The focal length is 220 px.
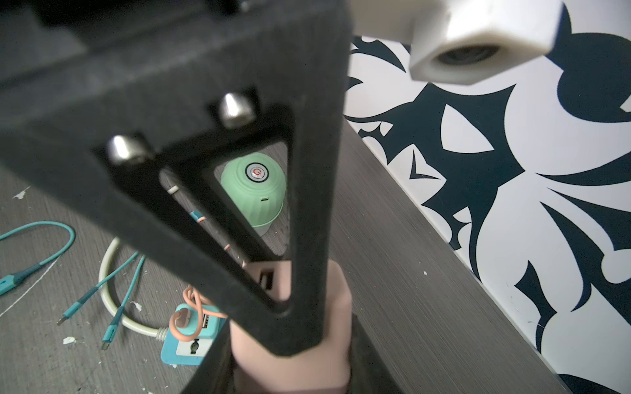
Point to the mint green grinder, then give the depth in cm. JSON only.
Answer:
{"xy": [254, 191], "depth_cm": 25.6}

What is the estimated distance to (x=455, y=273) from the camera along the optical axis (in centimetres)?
43.9

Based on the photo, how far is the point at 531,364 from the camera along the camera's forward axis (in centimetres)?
38.6

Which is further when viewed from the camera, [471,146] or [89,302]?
[471,146]

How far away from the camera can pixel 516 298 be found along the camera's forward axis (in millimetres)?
439

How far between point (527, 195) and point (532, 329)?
0.834 feet

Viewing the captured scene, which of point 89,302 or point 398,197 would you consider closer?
point 89,302

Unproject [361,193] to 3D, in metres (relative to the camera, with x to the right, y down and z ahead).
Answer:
(0.122, -0.010, 0.471)

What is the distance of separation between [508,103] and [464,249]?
280 mm

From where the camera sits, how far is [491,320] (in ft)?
1.340

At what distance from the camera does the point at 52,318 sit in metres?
0.235

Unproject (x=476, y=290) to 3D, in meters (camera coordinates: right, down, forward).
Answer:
(0.340, 0.168, 0.433)

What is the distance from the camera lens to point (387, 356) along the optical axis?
0.319 meters

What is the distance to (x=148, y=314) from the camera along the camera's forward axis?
10.23 inches

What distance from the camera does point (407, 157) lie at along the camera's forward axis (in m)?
0.534

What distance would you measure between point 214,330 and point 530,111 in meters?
0.532

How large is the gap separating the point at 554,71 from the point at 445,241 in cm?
31.1

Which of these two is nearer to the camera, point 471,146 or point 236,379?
point 236,379
